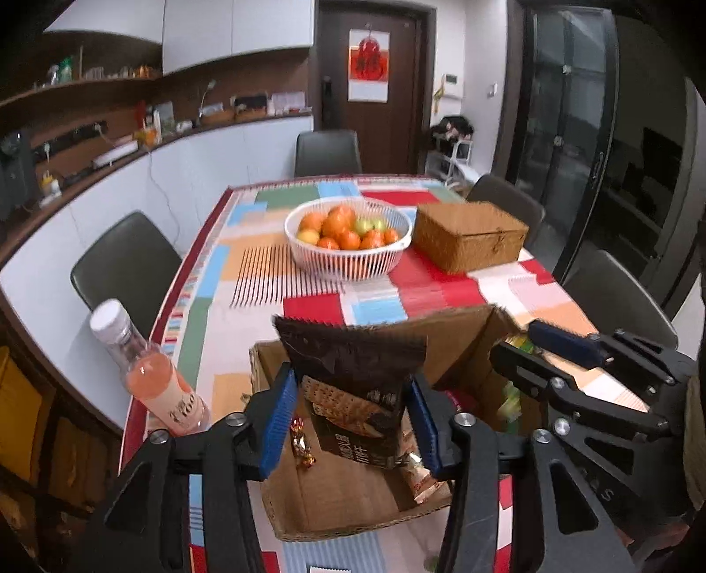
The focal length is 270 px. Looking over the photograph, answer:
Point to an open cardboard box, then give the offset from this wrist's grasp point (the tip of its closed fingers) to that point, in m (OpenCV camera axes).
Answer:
[459, 335], offset (0.109, 0.001, 0.123)

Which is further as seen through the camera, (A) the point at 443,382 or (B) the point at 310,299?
(B) the point at 310,299

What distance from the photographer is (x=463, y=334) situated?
25.5 centimetres

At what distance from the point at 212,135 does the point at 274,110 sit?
488mm

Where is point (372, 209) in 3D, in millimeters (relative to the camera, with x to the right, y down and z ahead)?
(55, -217, 627)

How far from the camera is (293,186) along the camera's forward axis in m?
0.935

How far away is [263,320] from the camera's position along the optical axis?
42.4 centimetres

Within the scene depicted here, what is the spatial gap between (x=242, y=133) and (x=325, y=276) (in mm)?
1566

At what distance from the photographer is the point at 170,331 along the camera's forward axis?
1.265ft

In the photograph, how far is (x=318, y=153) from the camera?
142.7 centimetres

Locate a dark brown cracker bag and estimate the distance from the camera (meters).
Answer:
(354,378), 0.108 meters

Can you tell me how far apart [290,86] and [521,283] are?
1.996m

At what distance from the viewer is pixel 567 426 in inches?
2.57

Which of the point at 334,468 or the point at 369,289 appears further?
the point at 369,289

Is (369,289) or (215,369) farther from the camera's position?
(369,289)

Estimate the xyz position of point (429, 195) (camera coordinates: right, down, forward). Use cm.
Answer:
(28.8, -37.5, 89.5)

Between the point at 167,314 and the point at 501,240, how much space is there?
0.695 metres

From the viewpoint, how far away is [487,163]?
5.412 feet

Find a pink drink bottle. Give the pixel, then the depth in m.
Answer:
(164, 388), 0.214 m

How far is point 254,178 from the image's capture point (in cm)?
167.6
